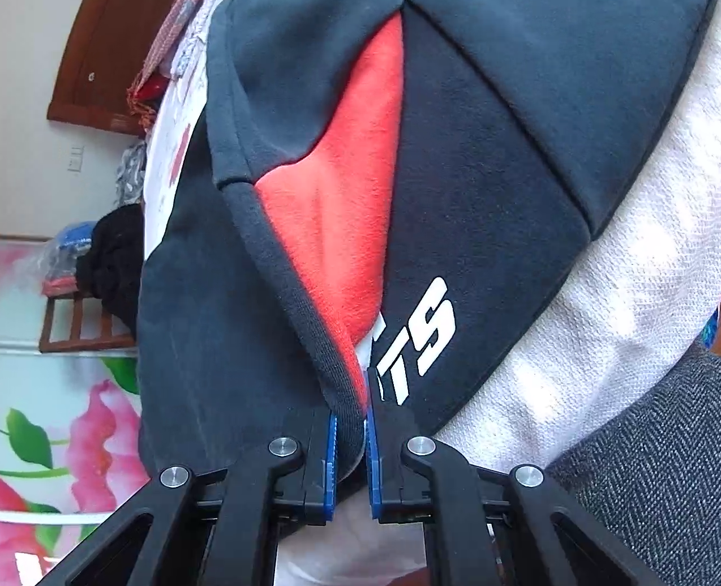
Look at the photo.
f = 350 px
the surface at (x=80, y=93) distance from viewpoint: 116.3 centimeters
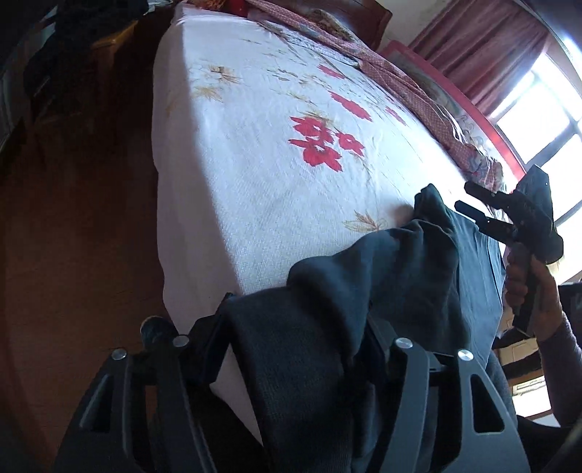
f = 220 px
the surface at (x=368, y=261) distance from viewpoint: 13.4 centimeters
